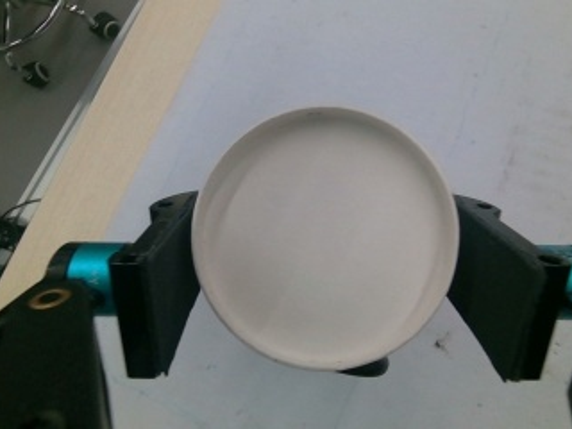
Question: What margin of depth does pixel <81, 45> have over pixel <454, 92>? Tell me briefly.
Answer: Around 78.3 centimeters deeper.

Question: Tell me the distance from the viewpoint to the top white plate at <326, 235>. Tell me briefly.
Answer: That's 9.1 centimeters.

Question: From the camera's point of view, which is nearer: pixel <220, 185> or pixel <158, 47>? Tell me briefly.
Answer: That would be pixel <220, 185>.

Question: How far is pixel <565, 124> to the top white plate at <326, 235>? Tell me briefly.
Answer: About 26.1 centimeters.

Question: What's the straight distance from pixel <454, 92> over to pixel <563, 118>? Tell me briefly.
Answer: They're about 7.5 centimeters apart.

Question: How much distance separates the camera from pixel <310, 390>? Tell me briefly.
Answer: Roughly 25.8 centimeters from the viewpoint.

